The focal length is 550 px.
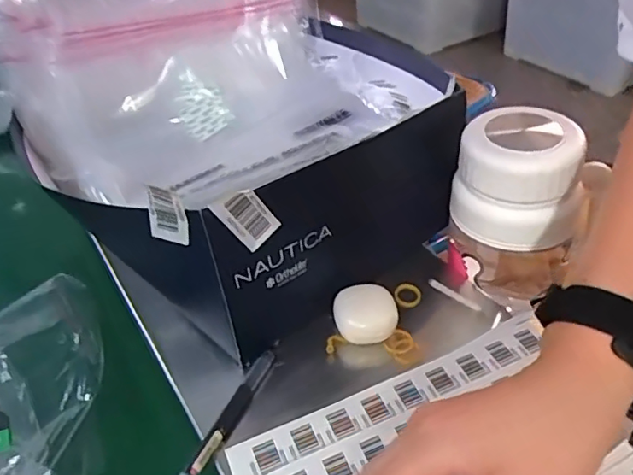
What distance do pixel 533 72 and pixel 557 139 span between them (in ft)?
6.532

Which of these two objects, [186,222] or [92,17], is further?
[92,17]

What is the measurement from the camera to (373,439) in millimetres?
349

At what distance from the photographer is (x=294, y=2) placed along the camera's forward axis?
0.582 m

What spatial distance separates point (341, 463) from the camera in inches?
13.38

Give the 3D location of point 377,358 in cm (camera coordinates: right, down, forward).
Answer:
(4.6, 9.1, 42.2)

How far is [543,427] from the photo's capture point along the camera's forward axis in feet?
0.859

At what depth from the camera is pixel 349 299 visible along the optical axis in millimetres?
418

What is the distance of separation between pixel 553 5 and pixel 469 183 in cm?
192.2

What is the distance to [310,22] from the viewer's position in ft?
1.916

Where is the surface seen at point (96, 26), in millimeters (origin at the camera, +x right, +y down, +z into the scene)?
(-186, -178, 452)

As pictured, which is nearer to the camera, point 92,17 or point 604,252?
point 604,252

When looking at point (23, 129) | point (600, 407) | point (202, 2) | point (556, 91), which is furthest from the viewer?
point (556, 91)

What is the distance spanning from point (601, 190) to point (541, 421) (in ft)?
0.862

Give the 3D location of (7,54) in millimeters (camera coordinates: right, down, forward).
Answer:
(-252, -149, 438)

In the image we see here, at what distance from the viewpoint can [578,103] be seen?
2.057 metres

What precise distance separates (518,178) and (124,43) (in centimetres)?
35.1

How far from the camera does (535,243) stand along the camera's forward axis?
0.405m

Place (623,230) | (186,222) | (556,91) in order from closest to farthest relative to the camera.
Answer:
(623,230) → (186,222) → (556,91)

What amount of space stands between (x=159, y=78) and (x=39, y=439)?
1.063 ft

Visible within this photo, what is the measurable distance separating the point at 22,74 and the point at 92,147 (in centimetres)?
7.9

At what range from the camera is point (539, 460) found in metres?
0.257

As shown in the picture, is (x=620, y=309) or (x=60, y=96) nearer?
(x=620, y=309)
